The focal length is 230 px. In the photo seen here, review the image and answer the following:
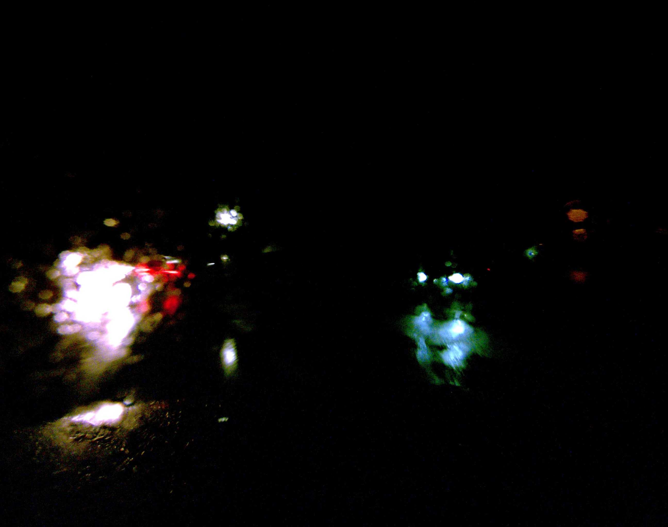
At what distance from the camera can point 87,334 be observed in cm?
570

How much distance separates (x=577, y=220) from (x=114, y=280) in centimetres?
5635

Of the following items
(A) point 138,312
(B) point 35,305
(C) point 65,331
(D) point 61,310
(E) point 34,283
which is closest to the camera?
(C) point 65,331

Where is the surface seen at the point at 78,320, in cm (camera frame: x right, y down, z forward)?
(-774, 165, 709)

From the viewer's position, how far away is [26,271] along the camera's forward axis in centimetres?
2801

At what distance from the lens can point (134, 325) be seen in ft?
21.5

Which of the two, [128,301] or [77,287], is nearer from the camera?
[128,301]

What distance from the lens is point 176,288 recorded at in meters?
15.7

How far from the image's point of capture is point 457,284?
9797 mm

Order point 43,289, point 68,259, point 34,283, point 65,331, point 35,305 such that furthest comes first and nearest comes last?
point 68,259, point 34,283, point 43,289, point 35,305, point 65,331

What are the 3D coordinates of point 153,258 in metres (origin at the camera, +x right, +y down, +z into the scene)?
(-27.25, -1.05, 35.09)

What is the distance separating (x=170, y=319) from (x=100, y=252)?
8076cm

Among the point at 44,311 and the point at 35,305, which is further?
the point at 35,305

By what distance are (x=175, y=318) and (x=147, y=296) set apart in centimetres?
1027

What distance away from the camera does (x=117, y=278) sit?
59.6 ft

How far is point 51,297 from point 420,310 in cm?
1779

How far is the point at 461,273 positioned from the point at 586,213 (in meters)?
40.5

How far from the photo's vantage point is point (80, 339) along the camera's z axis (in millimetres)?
5250

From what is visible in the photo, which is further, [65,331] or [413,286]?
[413,286]

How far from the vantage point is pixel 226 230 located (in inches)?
2044

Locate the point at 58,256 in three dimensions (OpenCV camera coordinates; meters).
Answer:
(-50.31, -1.81, 42.62)

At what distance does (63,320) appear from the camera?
7001 mm

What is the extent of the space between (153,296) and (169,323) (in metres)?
10.6
